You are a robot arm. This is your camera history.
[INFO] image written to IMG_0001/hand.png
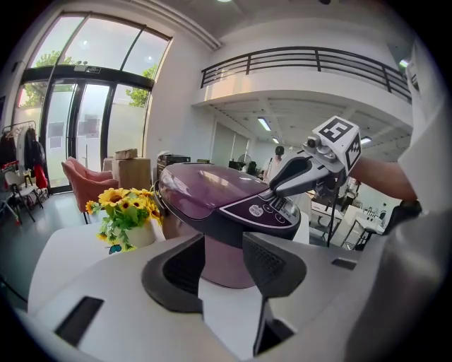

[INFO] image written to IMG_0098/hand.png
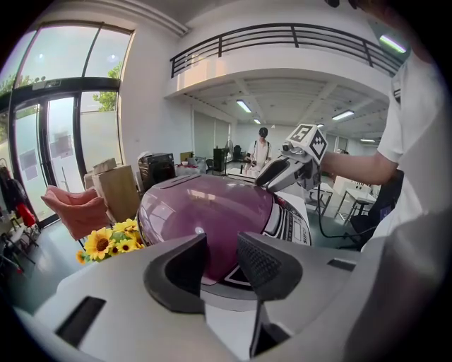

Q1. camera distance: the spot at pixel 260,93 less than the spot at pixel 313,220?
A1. no

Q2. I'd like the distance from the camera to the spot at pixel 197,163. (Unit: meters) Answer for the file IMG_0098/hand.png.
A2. 3.40 m

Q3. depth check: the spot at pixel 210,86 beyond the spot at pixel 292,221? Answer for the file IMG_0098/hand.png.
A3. yes

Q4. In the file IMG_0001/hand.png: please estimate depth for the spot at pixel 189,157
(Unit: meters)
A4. 2.32 m

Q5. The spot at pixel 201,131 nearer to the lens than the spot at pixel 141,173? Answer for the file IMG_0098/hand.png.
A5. no

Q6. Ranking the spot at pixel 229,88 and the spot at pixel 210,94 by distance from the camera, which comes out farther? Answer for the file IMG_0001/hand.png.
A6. the spot at pixel 210,94

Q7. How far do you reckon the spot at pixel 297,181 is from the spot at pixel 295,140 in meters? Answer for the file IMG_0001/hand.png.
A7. 6.17 m

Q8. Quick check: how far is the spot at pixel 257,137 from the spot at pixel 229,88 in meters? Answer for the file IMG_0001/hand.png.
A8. 3.82 m

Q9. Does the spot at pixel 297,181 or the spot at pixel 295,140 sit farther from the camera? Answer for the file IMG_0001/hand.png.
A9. the spot at pixel 295,140

